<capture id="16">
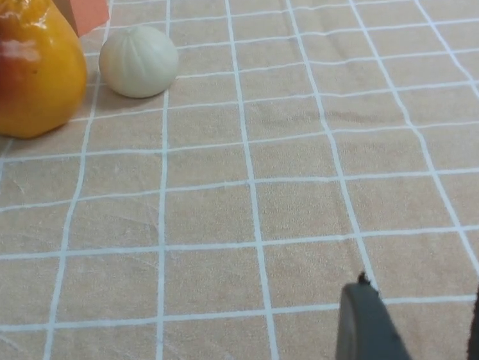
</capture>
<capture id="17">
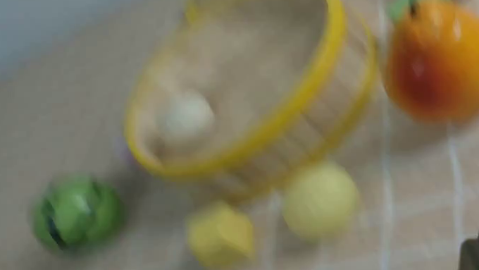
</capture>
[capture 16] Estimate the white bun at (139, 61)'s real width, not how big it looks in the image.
51 mm
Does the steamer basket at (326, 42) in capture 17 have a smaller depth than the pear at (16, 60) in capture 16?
No
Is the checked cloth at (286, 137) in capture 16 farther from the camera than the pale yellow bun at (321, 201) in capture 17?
No
